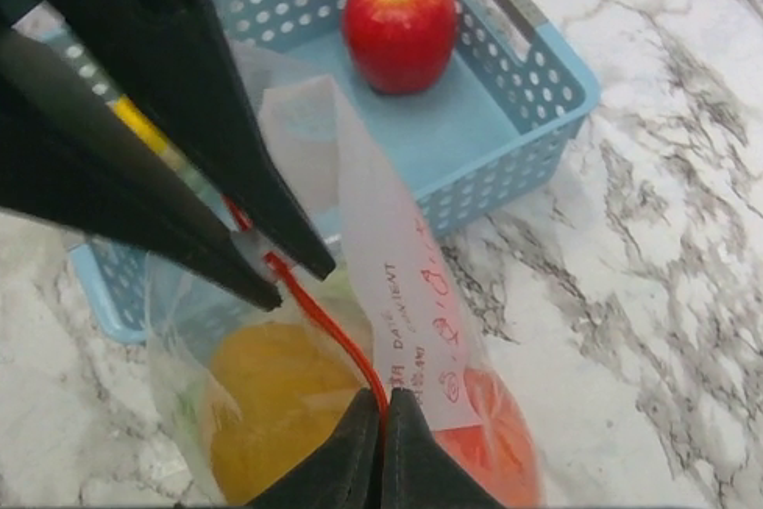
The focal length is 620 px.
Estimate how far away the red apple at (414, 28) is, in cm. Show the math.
Real size ≈ 7.5 cm
Edge pixels: (342, 28), (454, 28)
Apparent size = 454 - 342 = 112 px
Depth = focal length * real size / apparent size = 620 * 7.5 / 112 = 41.5 cm
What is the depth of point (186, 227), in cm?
11.4
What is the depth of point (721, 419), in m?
0.36
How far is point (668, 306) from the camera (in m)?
0.39
